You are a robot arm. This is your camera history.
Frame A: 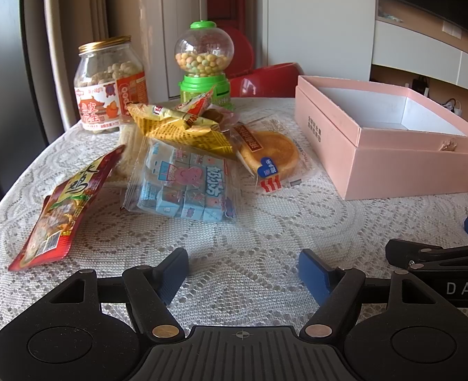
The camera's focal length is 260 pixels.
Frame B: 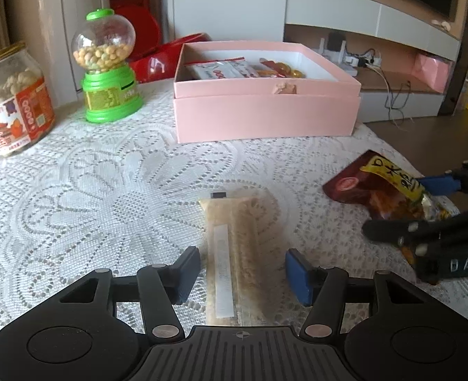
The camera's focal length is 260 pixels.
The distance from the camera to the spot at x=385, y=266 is 6.2 inches.
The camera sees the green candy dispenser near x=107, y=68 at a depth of 10.7 inches.
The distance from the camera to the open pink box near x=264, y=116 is 9.9 inches.
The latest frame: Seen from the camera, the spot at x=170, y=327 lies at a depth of 2.5 inches.
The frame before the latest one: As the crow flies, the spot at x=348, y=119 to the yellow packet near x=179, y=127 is 5.4 inches.
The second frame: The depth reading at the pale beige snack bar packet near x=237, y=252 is 5.7 inches.
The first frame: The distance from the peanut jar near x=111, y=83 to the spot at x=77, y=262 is 10.3 inches.
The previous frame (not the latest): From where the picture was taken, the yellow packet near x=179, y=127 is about 8.0 inches away.
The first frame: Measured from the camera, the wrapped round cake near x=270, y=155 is 9.1 inches away.
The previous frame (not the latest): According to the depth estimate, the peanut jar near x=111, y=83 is 12.5 inches from the camera.
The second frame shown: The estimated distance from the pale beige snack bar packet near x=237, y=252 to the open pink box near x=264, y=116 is 6.1 inches.
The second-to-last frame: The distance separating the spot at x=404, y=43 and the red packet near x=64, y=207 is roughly 47.9 inches.
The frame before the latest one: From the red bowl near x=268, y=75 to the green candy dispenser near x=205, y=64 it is 13.4 inches.
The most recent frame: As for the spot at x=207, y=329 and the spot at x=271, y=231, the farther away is the spot at x=271, y=231.
